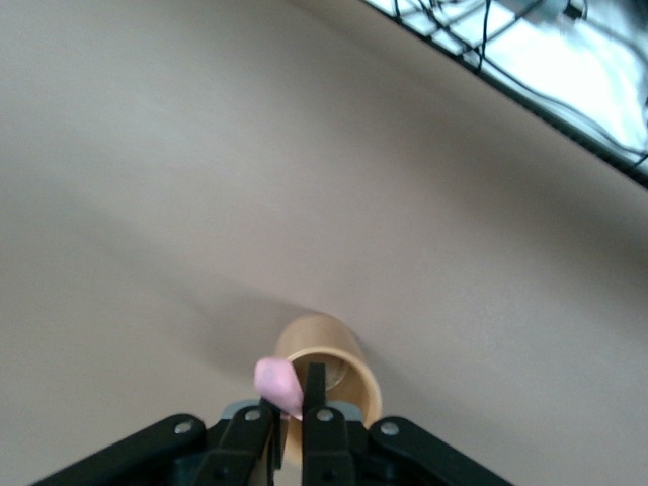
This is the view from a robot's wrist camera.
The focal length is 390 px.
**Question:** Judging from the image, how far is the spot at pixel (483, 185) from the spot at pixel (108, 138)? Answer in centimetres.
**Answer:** 37

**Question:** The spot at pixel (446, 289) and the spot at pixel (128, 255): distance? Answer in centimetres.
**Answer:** 32

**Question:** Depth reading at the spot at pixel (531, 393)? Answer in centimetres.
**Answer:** 40

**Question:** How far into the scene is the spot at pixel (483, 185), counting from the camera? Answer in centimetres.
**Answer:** 39

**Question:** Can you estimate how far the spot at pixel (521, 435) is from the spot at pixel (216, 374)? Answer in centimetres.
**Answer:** 32

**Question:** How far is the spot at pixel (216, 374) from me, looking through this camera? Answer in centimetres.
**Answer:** 39

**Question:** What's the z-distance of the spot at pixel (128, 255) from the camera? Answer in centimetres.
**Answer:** 38

